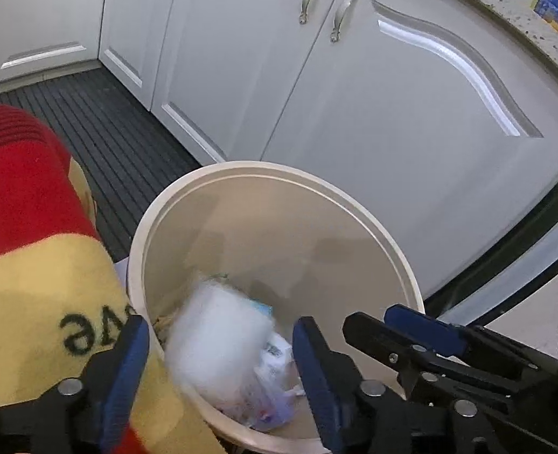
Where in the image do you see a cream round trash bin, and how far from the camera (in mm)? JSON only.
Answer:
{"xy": [354, 238], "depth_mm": 357}

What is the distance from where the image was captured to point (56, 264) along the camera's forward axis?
0.385 feet

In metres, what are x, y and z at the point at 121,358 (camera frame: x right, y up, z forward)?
(-0.045, -0.038, 0.083)

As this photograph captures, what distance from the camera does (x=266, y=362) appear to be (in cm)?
37.0

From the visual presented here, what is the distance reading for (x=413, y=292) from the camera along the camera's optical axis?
302 mm

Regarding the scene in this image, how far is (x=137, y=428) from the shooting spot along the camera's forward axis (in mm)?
95

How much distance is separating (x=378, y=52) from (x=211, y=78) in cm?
41.9

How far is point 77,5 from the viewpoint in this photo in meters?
0.810

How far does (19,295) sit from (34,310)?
0.033 feet

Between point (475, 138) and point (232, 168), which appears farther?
point (475, 138)

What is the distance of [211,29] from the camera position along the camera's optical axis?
2.144 ft

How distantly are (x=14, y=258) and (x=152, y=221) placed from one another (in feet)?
0.403

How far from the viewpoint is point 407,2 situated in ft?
1.257

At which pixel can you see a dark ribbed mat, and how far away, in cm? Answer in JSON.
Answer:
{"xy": [112, 130], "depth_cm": 89.3}

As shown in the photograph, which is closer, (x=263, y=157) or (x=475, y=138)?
(x=475, y=138)

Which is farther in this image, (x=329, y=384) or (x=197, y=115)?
(x=197, y=115)

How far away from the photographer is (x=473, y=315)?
40.5 cm

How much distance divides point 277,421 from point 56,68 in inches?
51.77

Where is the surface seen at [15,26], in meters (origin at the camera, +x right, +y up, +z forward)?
(-0.822, 0.701, 0.685)
